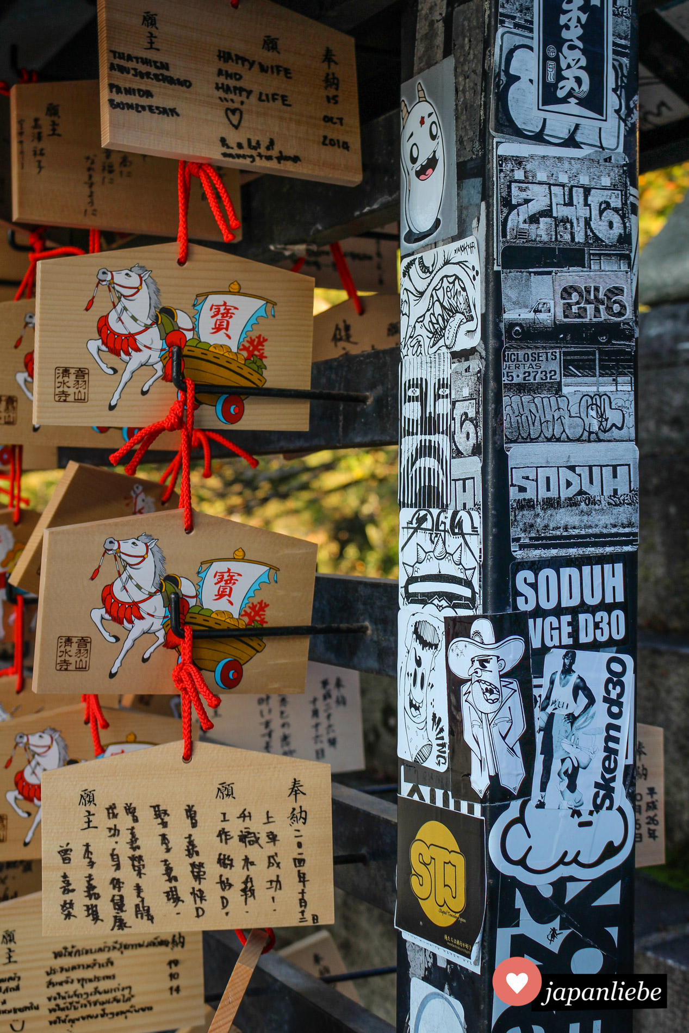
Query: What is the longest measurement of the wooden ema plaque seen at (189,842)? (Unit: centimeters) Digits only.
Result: 14.6
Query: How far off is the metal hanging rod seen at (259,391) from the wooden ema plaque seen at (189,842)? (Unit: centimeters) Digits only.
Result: 23.7
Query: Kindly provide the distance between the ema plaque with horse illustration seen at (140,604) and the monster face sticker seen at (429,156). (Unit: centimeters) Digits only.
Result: 27.5
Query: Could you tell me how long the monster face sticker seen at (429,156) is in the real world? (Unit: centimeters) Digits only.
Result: 8.7
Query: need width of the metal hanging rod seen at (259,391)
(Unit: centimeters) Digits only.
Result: 0.4
